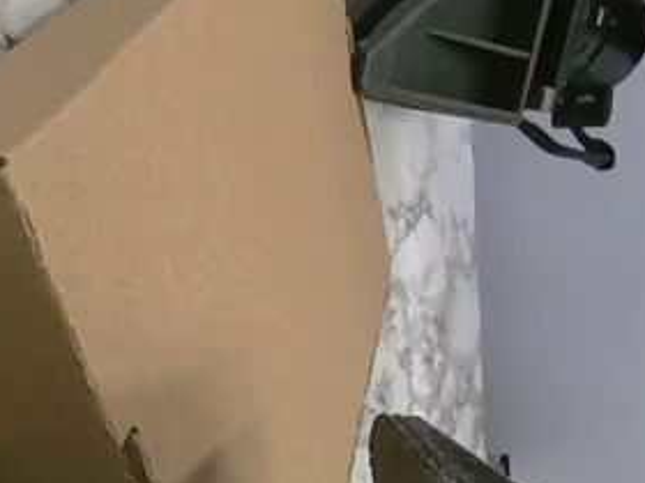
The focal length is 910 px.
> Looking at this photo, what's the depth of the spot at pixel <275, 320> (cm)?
That's 18.7 centimetres.
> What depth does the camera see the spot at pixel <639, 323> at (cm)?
The spot at pixel <639, 323> sits about 70.3 centimetres away.
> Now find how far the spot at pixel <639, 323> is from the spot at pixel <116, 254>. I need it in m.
They're about 0.641 metres apart.
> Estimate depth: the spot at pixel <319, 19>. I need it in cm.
24.7 centimetres from the camera.
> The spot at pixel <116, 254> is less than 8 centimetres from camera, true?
No.
